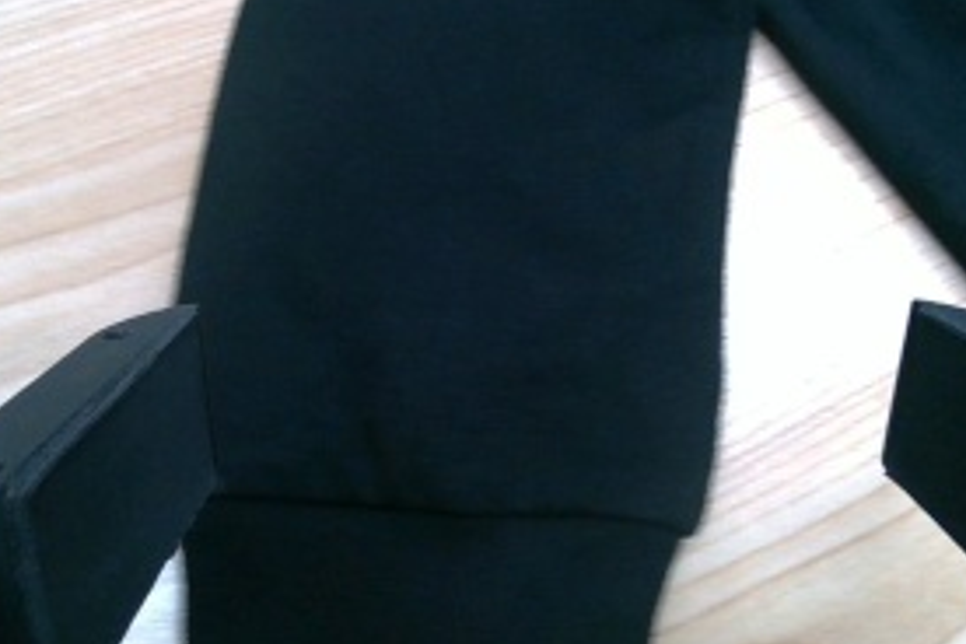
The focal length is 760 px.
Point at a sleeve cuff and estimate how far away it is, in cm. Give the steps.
Position in the image: (425, 607)
Endpoints: (190, 605), (652, 605)
Apparent size = 652 - 190 = 462 px
Real size ≈ 7.7 cm
Depth = focal length · real size / apparent size = 760 · 7.7 / 462 = 12.7 cm
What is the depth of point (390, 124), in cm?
16.2
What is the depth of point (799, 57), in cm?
17.8
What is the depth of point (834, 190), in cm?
16.5
